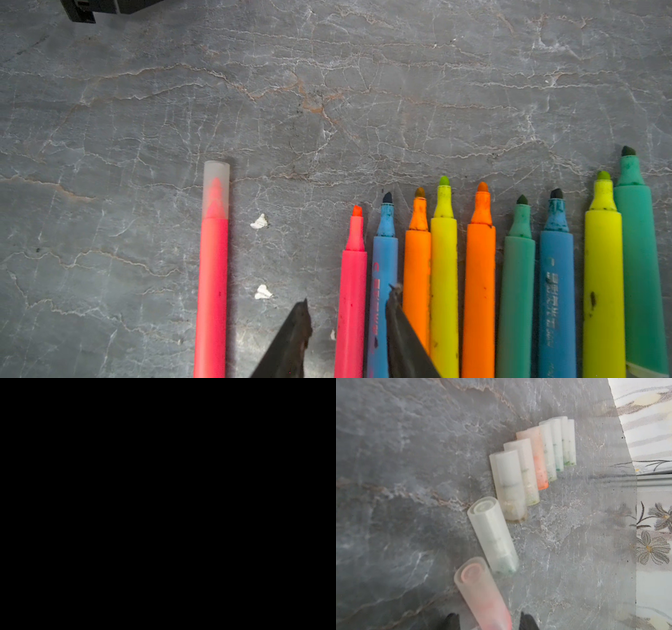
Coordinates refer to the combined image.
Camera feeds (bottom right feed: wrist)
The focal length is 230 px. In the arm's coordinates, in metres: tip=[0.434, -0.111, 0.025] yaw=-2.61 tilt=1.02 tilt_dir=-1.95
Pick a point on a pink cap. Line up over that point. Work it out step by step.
Pink cap: pixel (483, 599)
Where the gripper would land: (460, 616)
Gap right in the picture ≈ 0.006 m
Gap up in the picture ≈ 0.007 m
Picture right, in the arm's axes = (cos(yaw), sin(yaw)) = (cos(-2.61), sin(-2.61)) = (-0.862, -0.507)
Picture up, in the arm's axes = (-sin(yaw), cos(yaw)) = (0.507, -0.862)
Move = gap right × picture right + gap up × picture up = 0.006 × (-0.862, -0.507) + 0.007 × (0.507, -0.862) = (-0.002, -0.009) m
Target = tip + move = (0.434, -0.111) + (-0.002, -0.009) = (0.432, -0.120) m
Distance to move = √((-0.002)² + (-0.009)²) = 0.009 m
Lined up to begin with (within 0.02 m)? 0.009 < 0.02, so yes
